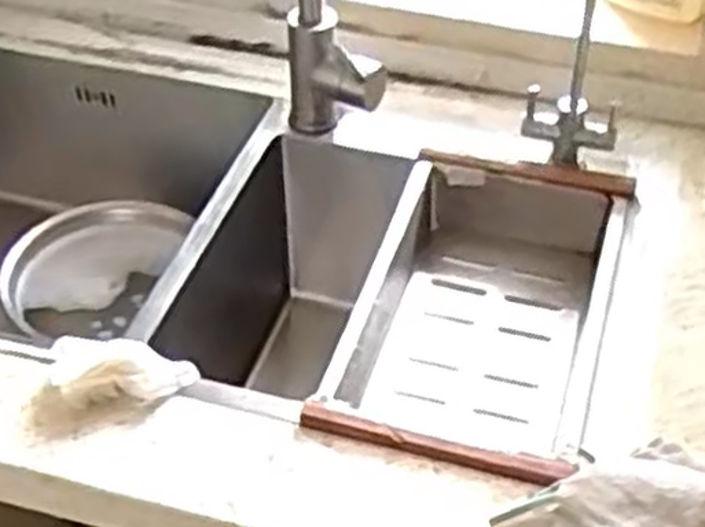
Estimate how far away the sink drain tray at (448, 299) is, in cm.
92.3
